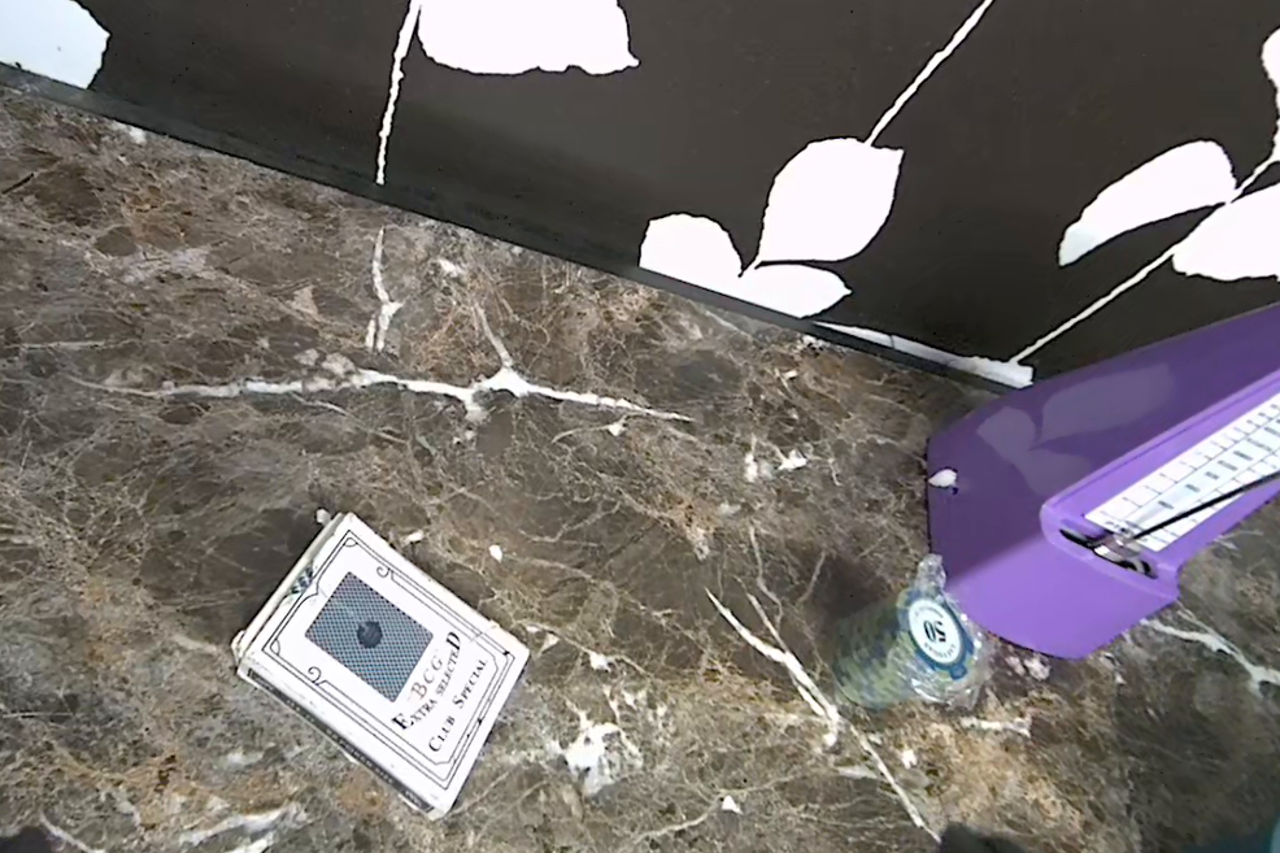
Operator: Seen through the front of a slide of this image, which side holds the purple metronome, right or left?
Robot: Right
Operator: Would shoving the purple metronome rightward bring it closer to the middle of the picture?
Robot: No
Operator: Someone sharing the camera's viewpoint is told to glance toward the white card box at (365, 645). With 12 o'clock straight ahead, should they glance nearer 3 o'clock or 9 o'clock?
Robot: 9 o'clock
